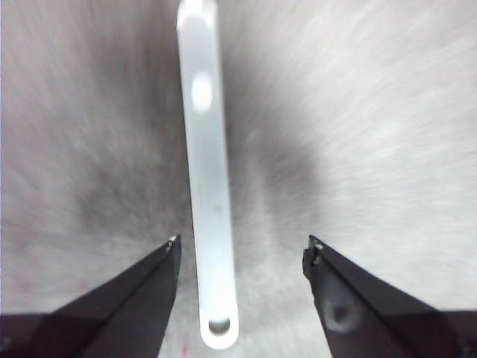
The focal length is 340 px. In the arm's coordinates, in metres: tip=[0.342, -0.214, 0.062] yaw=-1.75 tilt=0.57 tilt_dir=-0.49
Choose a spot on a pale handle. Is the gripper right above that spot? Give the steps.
Pale handle: pixel (209, 187)
Going straight down, the gripper lands at: (229, 247)
Error right in the image ≈ -0.010 m
Error up in the image ≈ 0.030 m
Image right, in the arm's axes = (cos(yaw), sin(yaw)) = (cos(-1.75), sin(-1.75)) = (-0.178, -0.984)
Image up, in the arm's axes = (-sin(yaw), cos(yaw)) = (0.984, -0.178)
Move = error right * image right + error up * image up = -0.010 * (-0.178, -0.984) + 0.030 * (0.984, -0.178) = (0.031, 0.005) m
New position = tip + move = (0.342, -0.214) + (0.031, 0.005) = (0.373, -0.209) m
Length of the move = sqrt(0.031^2 + 0.005^2) = 0.031 m
Lined up (within 0.02 m)? 0.031 >= 0.02, so no
